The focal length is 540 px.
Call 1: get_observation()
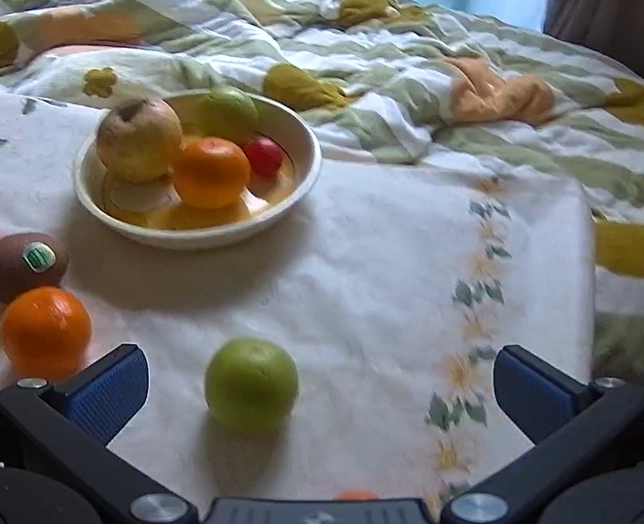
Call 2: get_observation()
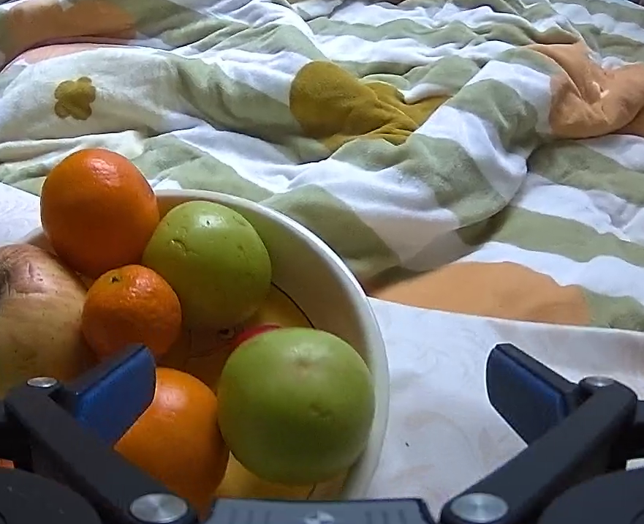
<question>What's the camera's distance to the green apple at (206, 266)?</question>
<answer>About 211 millimeters</answer>
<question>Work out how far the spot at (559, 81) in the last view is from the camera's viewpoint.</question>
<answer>About 599 millimeters</answer>
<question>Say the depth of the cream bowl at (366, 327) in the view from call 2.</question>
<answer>About 204 millimeters</answer>
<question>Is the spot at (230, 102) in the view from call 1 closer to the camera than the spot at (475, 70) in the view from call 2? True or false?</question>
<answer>True</answer>
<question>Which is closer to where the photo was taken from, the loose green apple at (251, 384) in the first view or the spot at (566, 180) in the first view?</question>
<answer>The loose green apple at (251, 384) in the first view</answer>
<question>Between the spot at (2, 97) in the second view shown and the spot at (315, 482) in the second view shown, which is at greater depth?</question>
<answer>The spot at (2, 97) in the second view shown</answer>
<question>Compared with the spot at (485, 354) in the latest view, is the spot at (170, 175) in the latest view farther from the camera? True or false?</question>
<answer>True</answer>
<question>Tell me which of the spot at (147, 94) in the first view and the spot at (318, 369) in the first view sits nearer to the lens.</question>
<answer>The spot at (318, 369) in the first view</answer>
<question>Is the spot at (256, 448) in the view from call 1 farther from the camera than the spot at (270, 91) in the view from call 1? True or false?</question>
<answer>False</answer>
